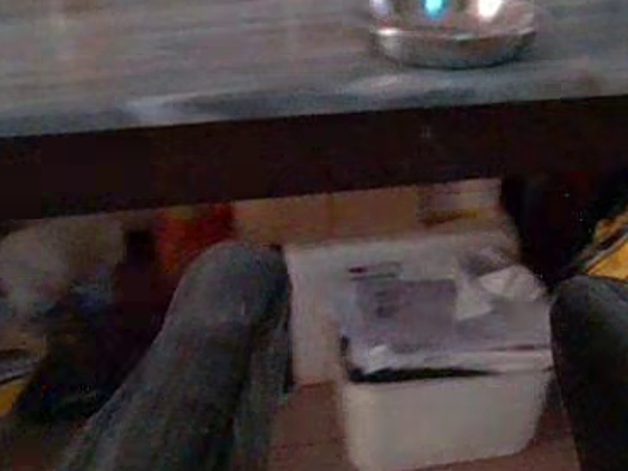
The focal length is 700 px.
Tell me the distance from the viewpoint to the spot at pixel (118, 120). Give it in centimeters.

45.2 cm.

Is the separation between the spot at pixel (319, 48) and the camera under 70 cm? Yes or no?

Yes.

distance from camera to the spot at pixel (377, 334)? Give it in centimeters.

93.3 cm.

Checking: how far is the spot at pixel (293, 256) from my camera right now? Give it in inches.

41.2 in.

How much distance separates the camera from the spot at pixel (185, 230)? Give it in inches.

42.7 in.

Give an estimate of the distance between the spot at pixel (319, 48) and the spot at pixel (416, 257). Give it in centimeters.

56.1 cm.

